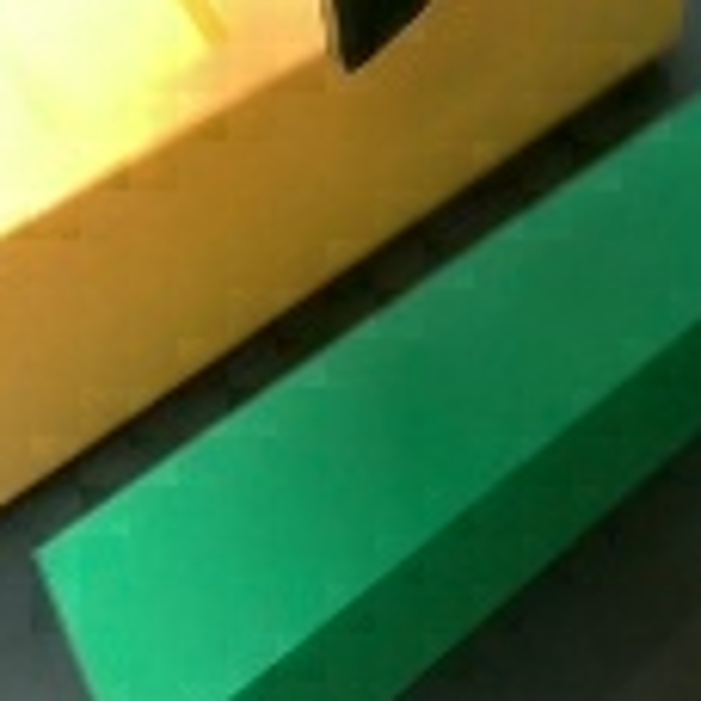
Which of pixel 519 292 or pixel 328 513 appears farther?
pixel 519 292

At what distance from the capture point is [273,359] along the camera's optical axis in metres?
0.23

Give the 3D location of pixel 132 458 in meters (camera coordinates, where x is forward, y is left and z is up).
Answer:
(0.221, 0.047, -0.018)

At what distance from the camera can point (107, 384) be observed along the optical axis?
0.21m

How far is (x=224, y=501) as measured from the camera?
17.0 cm

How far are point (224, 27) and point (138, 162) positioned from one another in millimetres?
33

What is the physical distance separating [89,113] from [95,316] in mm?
32

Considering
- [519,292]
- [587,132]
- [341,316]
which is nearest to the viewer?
[519,292]

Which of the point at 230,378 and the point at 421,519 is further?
the point at 230,378

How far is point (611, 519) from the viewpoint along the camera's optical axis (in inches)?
8.00

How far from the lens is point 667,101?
26.9 cm

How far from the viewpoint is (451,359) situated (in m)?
0.18

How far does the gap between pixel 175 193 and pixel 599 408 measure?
0.294ft

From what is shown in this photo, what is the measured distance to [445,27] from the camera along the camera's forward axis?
0.716ft

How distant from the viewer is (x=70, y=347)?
0.20 m

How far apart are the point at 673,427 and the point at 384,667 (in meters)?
0.07

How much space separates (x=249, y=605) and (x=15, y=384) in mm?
68

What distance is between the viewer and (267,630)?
157mm

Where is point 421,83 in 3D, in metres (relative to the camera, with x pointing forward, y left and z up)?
(0.223, -0.017, 0.046)

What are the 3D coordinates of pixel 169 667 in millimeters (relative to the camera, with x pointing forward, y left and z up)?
(156, 28, -37)

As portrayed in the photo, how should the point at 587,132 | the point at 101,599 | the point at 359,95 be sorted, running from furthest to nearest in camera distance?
1. the point at 587,132
2. the point at 359,95
3. the point at 101,599

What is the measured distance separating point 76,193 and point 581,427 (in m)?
0.10

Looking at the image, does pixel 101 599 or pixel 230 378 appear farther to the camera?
pixel 230 378
